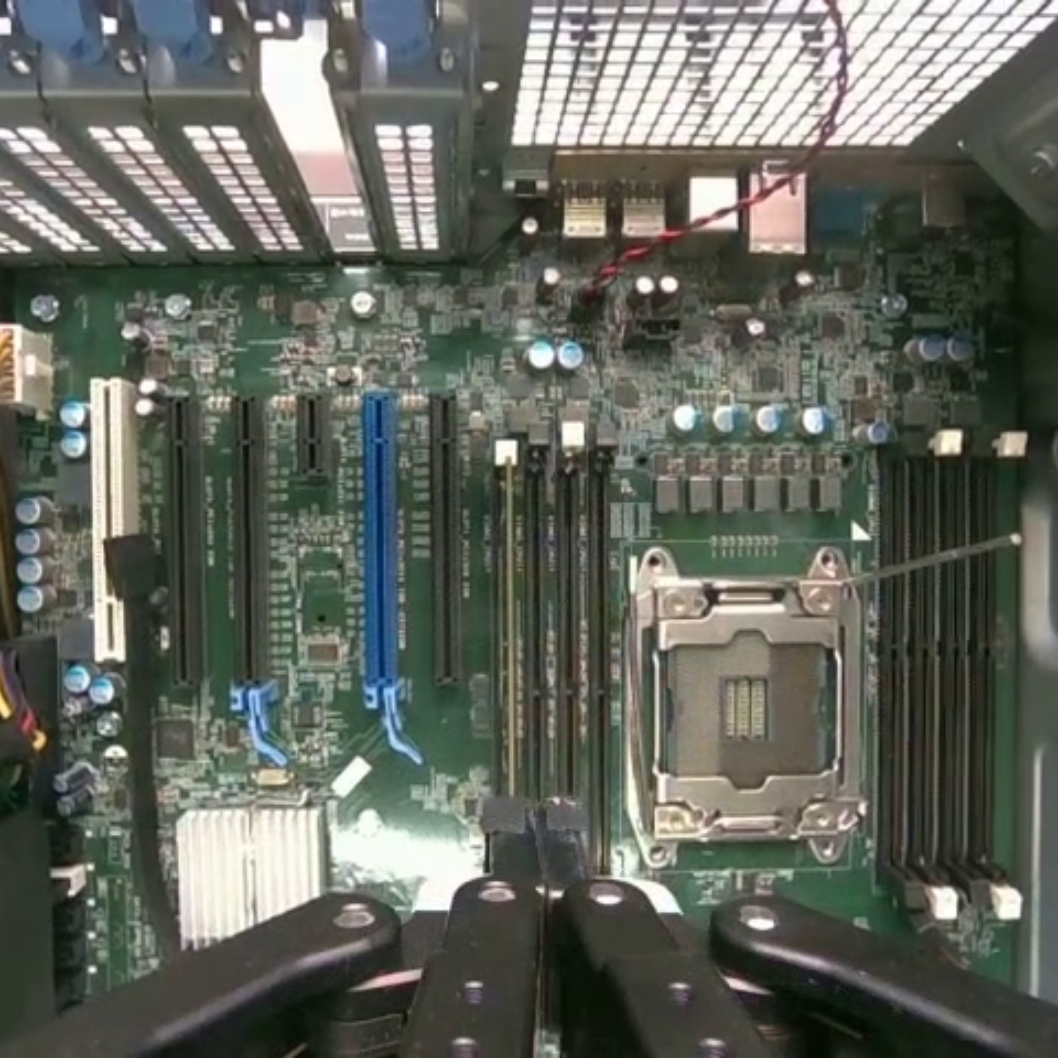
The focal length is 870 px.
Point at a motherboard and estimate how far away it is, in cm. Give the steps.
Location: (510, 527)
Endpoints: (23, 599), (1014, 585)
Size in pixels = √((1014 - 23)² + (599 - 585)²) = 991 px
Actual size ≈ 31.7 cm
Depth = focal length · actual size / size in pixels = 870 · 31.7 / 991 = 27.8 cm
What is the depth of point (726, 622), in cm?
27.5
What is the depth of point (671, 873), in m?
0.281
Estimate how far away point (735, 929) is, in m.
0.099
